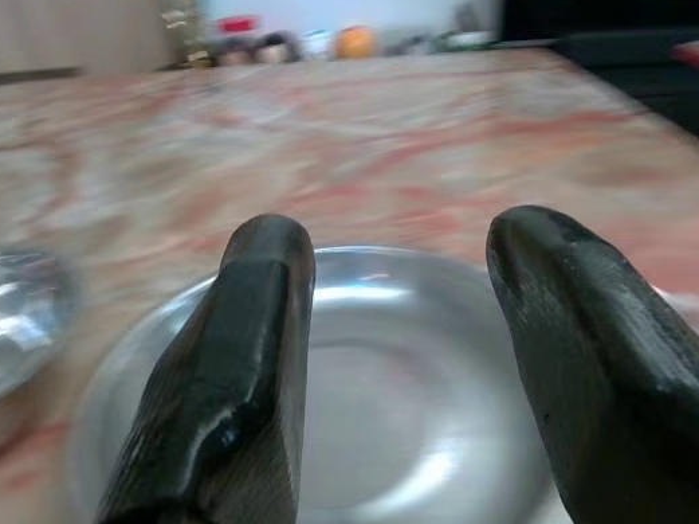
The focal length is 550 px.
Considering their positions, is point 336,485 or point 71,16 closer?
point 336,485

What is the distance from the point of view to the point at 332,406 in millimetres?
232

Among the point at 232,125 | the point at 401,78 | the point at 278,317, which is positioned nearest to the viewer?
the point at 278,317

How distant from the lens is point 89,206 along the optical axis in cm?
43.7

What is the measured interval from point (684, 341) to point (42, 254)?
0.282 m

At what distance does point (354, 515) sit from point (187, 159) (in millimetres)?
408

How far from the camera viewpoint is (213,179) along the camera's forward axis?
46.7 centimetres

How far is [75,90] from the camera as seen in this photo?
2.663 ft

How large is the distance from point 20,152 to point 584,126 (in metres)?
0.579

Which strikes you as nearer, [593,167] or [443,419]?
[443,419]

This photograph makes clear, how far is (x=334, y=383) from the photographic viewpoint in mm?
243

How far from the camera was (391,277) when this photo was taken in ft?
0.901

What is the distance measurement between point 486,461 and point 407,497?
0.109ft

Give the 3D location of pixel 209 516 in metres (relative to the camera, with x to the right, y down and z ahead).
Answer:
(-0.017, 0.031, 0.065)

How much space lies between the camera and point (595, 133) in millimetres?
513

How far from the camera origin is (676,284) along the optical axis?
0.299 m

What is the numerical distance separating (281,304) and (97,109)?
0.797 meters

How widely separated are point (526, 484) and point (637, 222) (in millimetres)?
244

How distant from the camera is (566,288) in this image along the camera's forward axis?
0.229 ft

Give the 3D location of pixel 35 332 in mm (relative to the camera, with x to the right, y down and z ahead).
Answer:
(-145, 33, 249)

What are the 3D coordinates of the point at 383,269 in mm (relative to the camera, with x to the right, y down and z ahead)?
(17, 4, 276)

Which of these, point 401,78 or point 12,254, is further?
point 401,78

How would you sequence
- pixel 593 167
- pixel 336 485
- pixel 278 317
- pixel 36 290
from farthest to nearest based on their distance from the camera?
pixel 593 167, pixel 36 290, pixel 336 485, pixel 278 317
